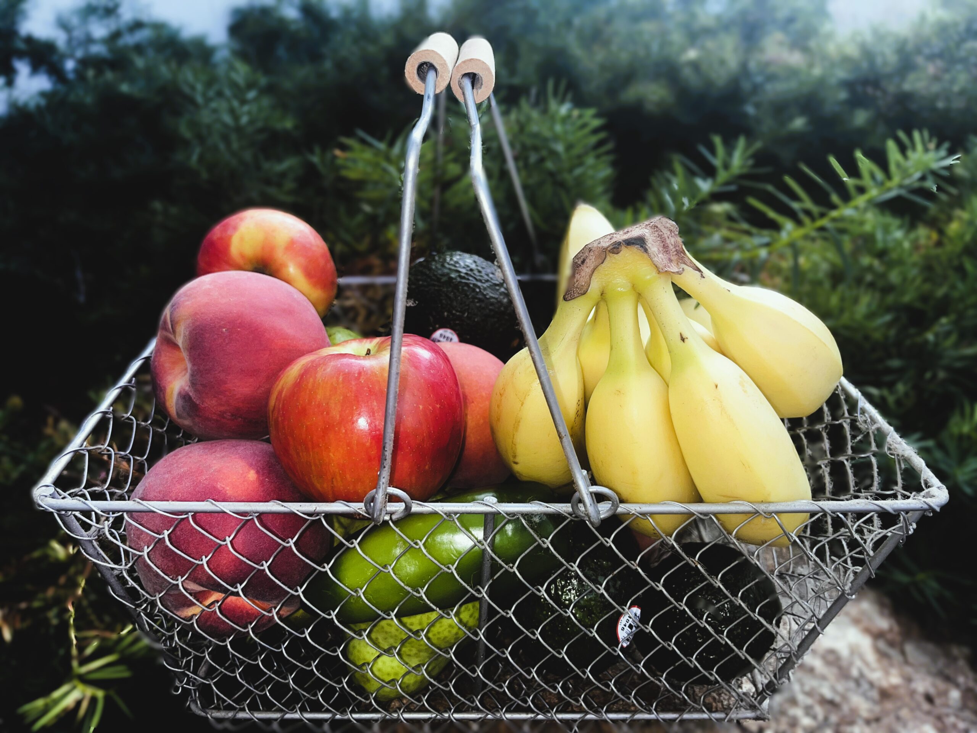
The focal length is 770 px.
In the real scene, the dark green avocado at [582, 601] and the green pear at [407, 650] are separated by 78 mm, point to point.
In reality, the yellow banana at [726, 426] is 36 mm wide.
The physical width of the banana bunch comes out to 116 mm.
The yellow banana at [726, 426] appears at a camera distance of 286 mm.
